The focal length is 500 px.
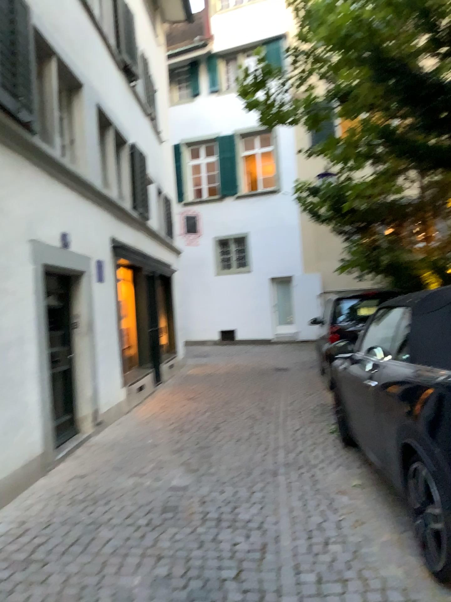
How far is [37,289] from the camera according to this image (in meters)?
4.52

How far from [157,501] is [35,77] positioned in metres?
3.77

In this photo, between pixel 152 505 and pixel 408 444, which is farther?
pixel 152 505

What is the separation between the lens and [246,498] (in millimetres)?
3670

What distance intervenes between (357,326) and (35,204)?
3.07m

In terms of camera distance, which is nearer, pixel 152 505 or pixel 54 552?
pixel 54 552

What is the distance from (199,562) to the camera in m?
2.76

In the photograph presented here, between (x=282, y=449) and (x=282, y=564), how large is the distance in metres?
2.14

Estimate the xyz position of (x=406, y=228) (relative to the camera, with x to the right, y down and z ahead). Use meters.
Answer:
(1.38, -0.50, 3.81)

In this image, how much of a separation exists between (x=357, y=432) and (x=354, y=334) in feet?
2.67

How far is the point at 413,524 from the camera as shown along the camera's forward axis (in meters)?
2.67

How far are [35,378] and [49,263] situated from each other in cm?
117

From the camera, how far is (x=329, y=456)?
14.7 feet

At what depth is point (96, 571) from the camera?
8.72ft

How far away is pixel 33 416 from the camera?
426 centimetres

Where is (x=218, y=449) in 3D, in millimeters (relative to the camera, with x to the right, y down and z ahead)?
(-60, 1532, 4957)

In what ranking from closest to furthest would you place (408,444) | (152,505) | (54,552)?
(408,444), (54,552), (152,505)

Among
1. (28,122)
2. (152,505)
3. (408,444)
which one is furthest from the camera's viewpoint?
(28,122)

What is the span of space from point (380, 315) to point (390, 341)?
0.47m

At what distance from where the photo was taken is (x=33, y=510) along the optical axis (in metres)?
3.57

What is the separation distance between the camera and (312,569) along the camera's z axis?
8.58 feet

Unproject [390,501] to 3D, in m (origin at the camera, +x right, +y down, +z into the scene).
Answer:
(1.11, 1.39, 3.37)

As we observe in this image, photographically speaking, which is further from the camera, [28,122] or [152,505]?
[28,122]
